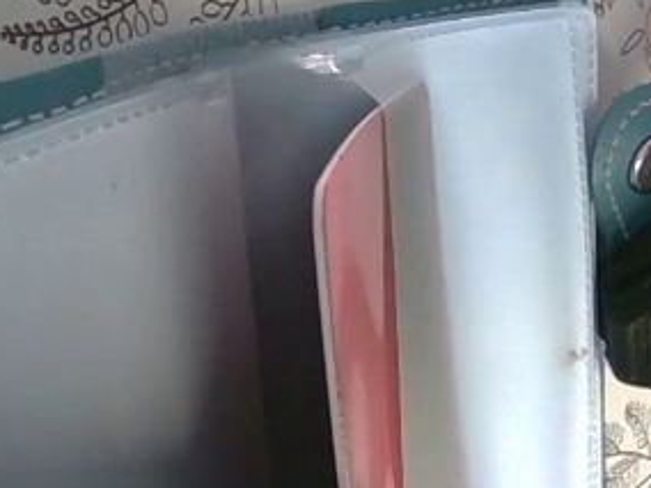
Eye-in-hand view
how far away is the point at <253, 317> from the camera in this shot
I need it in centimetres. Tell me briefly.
The depth of the point at <253, 317> is 10.5 cm.
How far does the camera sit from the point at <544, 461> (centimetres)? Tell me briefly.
Relative to the camera, the point at <544, 461> sits at a depth of 14.6 cm.
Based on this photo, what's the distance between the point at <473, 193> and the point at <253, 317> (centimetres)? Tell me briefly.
The distance of the point at <473, 193> from the point at <253, 317> is about 3.6 cm.
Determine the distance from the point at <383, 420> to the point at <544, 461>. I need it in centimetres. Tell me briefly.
The straight-line distance between the point at <383, 420> and the point at <544, 461> is 4.4 cm.
